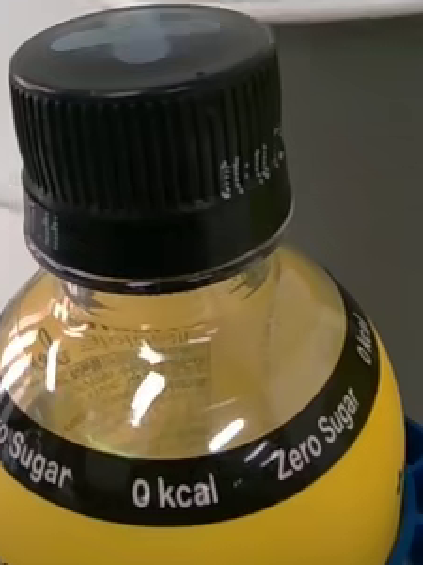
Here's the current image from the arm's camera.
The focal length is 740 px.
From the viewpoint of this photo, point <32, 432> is ten centimetres away.
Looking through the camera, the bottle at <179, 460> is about ten centimetres away.
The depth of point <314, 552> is ten centimetres.
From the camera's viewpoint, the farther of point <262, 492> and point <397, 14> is point <397, 14>.
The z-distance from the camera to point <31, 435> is ten centimetres.
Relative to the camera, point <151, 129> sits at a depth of eight centimetres.
